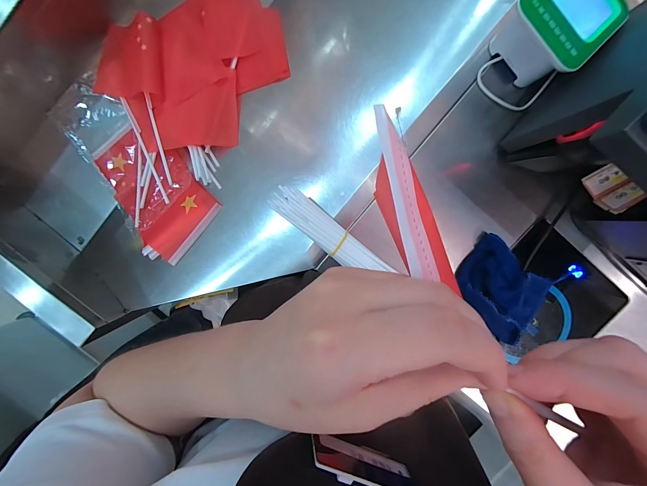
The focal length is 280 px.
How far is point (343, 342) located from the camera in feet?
0.289

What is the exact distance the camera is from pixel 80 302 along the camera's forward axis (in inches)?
18.45

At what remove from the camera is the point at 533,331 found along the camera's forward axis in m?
0.436

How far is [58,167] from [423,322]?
72.1 cm

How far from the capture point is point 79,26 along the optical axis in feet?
1.631

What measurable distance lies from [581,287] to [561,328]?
7.2 cm

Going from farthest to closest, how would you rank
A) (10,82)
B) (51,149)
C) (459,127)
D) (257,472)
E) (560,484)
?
(51,149)
(10,82)
(459,127)
(257,472)
(560,484)

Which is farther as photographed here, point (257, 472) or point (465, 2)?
point (465, 2)

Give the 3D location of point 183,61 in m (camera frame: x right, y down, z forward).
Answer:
(-0.235, -0.304, 0.461)

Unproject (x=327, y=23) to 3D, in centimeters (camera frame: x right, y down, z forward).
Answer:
(0.6, -37.4, 46.9)

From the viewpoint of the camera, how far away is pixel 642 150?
21.1 cm

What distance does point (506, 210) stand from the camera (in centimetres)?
43.1

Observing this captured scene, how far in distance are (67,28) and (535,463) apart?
2.633ft

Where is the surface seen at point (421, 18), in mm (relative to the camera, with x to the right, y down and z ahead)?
(156, -355, 436)

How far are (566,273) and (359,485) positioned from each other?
1.538 ft

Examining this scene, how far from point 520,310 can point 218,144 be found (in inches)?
22.02

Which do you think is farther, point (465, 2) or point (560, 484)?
point (465, 2)

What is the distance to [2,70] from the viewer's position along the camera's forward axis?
44.3 cm

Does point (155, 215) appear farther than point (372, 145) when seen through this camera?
Yes

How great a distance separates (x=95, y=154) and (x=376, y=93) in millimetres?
535

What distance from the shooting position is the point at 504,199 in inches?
16.91

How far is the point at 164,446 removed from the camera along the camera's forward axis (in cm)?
19.5

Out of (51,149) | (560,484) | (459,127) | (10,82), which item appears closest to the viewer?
(560,484)
